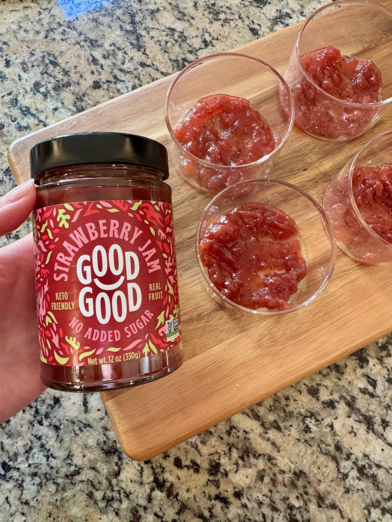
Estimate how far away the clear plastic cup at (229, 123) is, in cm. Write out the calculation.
Opposite edges: (215, 53), (215, 195)
Physical size ≈ 9.5 cm
Size in pixels = 195 - 53 = 142 px
Focal length ≈ 430 px
Depth = focal length × physical size / size in pixels = 430 × 9.5 / 142 = 28.8 cm
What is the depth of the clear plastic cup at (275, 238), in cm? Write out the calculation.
Opposite edges: (195, 248), (336, 249)
Physical size ≈ 9.0 cm
Size in pixels = √((336 - 195)² + (249 - 248)²) = 141 px
Depth = focal length × physical size / size in pixels = 430 × 9.0 / 141 = 27.4 cm
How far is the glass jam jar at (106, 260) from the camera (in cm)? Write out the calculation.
Opposite edges: (94, 132), (109, 389)
Physical size ≈ 11.6 cm
Size in pixels = √((109 - 94)² + (389 - 132)²) = 257 px
Depth = focal length × physical size / size in pixels = 430 × 11.6 / 257 = 19.4 cm
